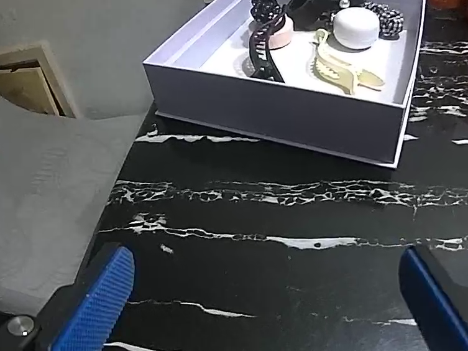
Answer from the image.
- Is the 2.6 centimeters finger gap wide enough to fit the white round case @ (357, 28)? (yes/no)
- No
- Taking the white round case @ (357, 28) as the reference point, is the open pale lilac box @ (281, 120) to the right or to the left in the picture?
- Left
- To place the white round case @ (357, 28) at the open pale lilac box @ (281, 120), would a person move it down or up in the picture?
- Down
